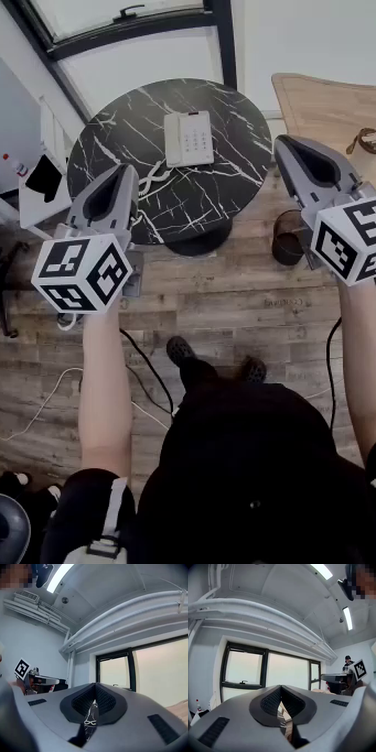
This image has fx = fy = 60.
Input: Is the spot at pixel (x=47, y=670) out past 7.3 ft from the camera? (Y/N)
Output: N.
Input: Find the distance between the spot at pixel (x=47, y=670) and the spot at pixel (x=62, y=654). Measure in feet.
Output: They're about 2.5 ft apart.
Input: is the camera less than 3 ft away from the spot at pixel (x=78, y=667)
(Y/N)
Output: N.
